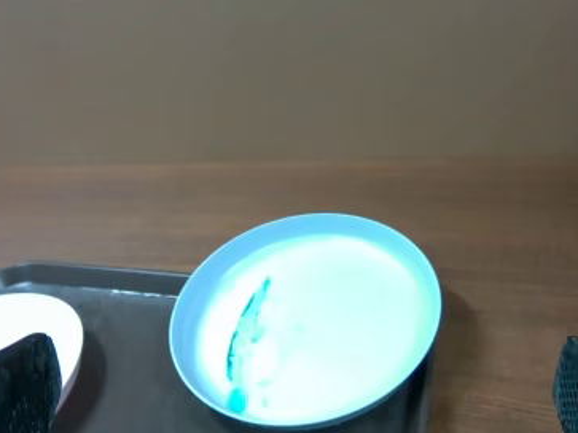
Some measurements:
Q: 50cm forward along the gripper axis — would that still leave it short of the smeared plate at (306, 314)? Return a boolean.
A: false
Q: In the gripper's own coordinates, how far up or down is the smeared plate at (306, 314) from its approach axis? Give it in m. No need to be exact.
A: It's 0.17m down in the gripper's frame.
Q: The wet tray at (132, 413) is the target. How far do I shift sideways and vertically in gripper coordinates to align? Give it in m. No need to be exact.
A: Go 0.11m to the left and 0.20m down.
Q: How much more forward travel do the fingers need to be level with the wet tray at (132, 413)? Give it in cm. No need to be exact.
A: 16cm forward.
